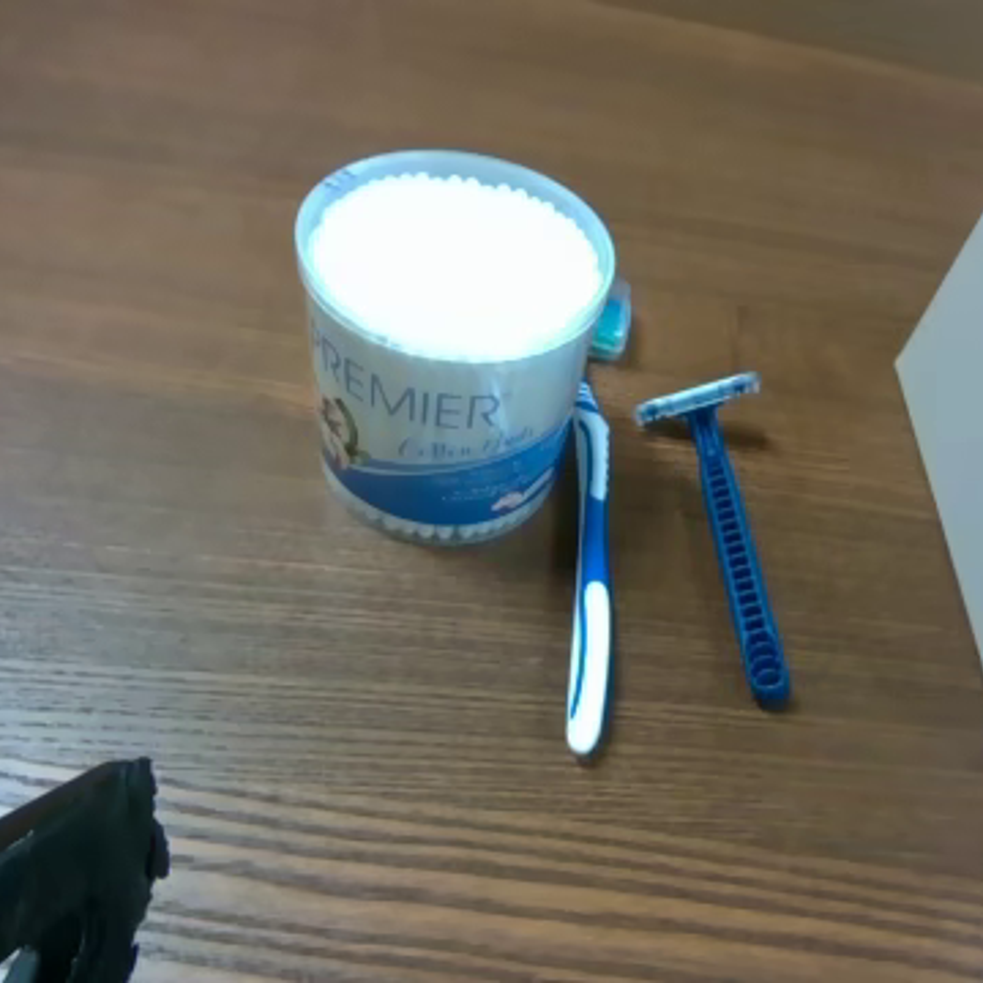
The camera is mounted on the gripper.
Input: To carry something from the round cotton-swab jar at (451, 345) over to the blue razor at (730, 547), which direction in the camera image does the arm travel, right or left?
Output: right
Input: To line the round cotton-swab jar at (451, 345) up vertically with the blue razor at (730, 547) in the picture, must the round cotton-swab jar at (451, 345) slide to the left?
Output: no
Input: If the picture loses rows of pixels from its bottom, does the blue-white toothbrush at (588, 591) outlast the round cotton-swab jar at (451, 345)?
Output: no
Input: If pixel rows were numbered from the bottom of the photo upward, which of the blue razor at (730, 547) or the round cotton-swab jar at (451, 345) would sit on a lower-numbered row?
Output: the blue razor
